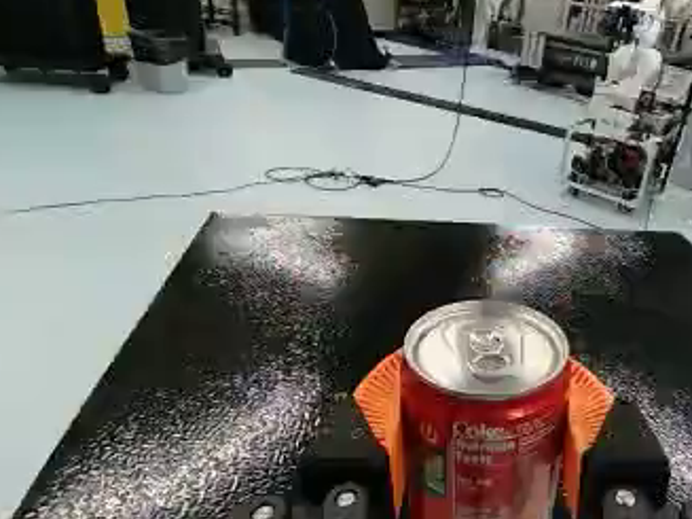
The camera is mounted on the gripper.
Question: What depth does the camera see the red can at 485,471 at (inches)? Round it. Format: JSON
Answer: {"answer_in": 6}

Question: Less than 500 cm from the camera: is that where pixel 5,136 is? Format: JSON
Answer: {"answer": true}

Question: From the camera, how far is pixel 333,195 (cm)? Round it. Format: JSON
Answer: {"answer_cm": 259}

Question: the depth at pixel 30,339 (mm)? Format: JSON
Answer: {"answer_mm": 1613}

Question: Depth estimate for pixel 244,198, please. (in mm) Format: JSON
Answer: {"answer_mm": 2543}

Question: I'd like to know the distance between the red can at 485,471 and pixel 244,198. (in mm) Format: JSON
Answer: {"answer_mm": 2459}

